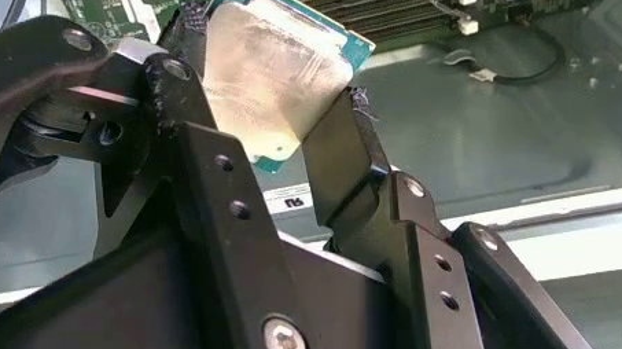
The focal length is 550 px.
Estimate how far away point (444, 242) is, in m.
0.11
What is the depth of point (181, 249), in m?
0.07
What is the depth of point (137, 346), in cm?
6.0
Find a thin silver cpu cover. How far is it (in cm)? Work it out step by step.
Position in the image: (280, 61)
Opposite edges: (207, 30), (324, 111)
Size in pixels = sqrt((324 - 207)^2 + (111 - 30)^2) = 142 px
True size: about 3.9 cm
Distance from the camera = focal length * true size / size in pixels = 550 * 3.9 / 142 = 15.1 cm
